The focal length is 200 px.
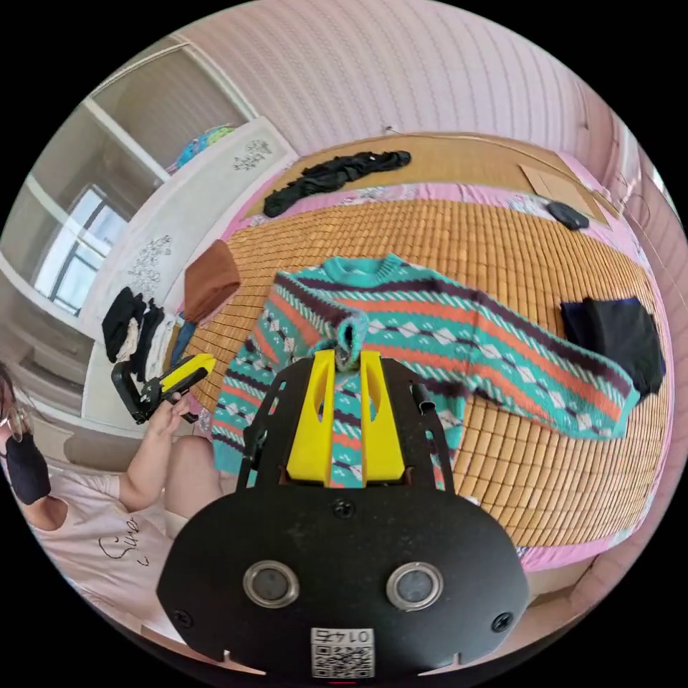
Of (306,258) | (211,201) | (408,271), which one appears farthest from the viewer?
(211,201)

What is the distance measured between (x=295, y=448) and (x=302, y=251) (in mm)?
754

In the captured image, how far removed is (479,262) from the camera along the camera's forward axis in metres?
0.424

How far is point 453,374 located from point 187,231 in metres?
1.532

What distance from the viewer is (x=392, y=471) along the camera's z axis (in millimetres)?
59

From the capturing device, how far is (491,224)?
0.450 metres

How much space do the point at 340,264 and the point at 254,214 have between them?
39.17 inches

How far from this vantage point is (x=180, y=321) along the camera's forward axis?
0.758 m

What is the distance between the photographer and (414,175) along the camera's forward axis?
2.144ft

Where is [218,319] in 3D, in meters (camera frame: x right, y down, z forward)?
(-0.538, -0.128, 0.747)

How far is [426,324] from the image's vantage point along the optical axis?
394mm

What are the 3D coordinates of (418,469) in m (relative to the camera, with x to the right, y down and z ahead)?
(0.024, 0.040, 0.059)

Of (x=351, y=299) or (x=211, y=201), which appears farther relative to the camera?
(x=211, y=201)

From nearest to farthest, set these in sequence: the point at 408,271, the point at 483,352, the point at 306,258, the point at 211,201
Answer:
the point at 483,352
the point at 408,271
the point at 306,258
the point at 211,201

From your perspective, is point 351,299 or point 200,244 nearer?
point 351,299

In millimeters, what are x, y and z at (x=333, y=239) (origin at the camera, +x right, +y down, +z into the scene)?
(-43, -392, 648)

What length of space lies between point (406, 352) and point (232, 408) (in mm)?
449

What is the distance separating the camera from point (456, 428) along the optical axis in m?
0.293

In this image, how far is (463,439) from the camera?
32.0cm

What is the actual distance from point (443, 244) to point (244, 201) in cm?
144.2

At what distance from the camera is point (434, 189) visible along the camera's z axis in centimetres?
58.1

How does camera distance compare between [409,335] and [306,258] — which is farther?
[306,258]

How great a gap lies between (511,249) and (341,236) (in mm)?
542
